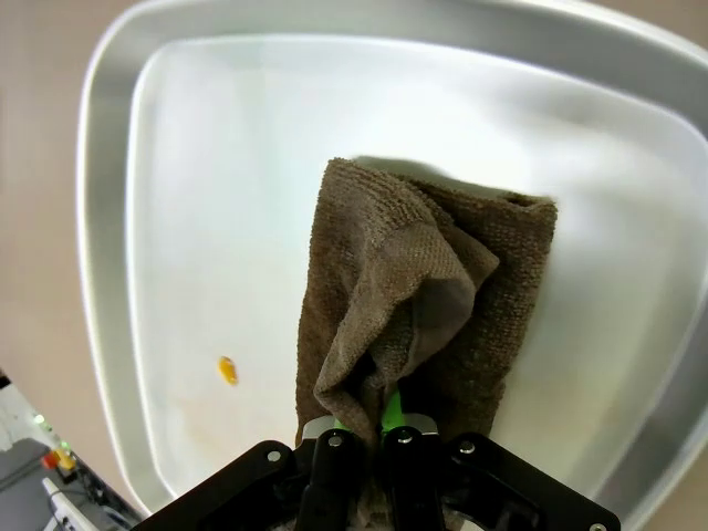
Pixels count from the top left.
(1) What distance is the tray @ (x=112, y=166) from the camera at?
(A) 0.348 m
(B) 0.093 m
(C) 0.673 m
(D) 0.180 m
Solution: (D) 0.180 m
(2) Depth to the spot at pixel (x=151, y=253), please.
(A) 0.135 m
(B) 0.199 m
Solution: (B) 0.199 m
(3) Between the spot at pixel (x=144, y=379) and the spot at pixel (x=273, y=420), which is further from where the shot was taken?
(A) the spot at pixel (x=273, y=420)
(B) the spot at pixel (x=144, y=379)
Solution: (B) the spot at pixel (x=144, y=379)
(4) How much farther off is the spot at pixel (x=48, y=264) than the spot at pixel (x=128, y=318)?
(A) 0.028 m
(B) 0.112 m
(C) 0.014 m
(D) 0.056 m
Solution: (D) 0.056 m
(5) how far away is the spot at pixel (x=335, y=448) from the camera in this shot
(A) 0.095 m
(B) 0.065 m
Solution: (A) 0.095 m
